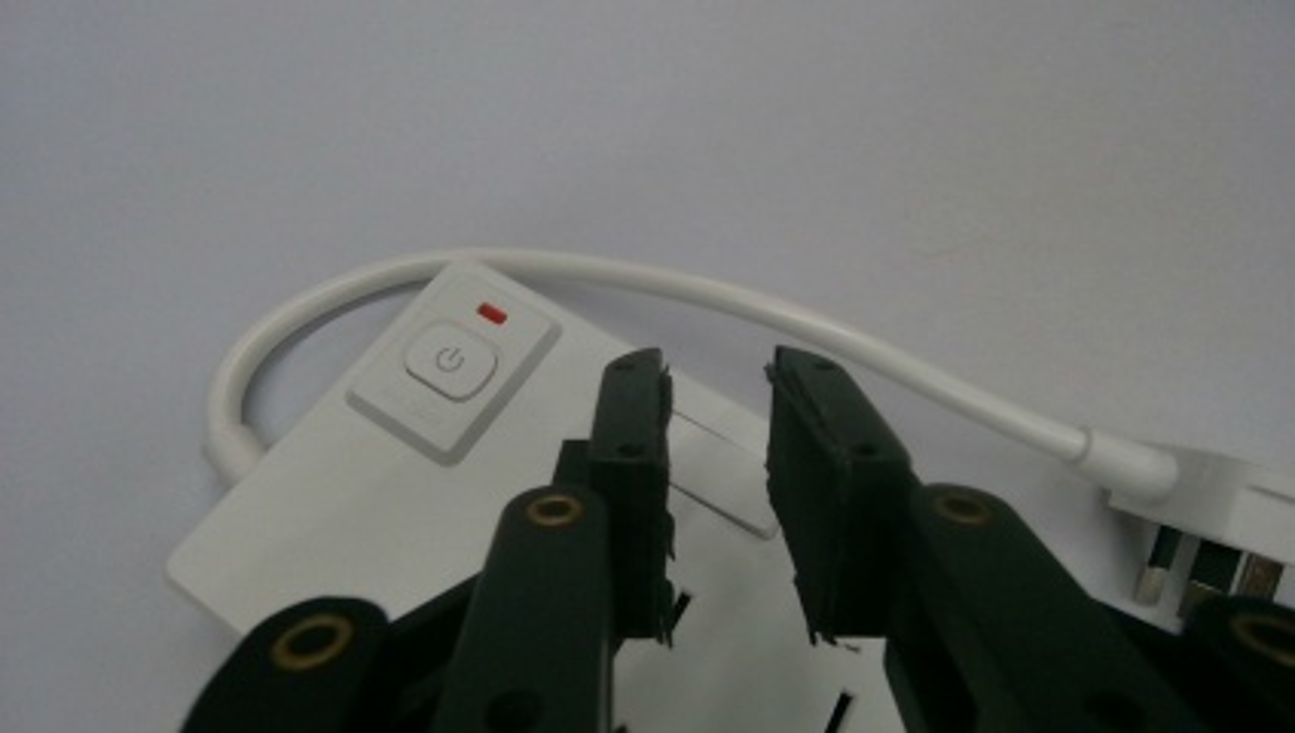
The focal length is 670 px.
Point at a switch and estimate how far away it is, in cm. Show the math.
Location: (450, 358)
Edges: (433, 385), (467, 335)
Size in pixels = √((467 - 433)² + (385 - 335)²) = 60 px
Physical size ≈ 1.3 cm
Depth = focal length × physical size / size in pixels = 670 × 1.3 / 60 = 14.5 cm
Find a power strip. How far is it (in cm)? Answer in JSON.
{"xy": [358, 514], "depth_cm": 12.3}
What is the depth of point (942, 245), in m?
0.193
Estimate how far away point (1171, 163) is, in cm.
21.3
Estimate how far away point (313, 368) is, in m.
0.165
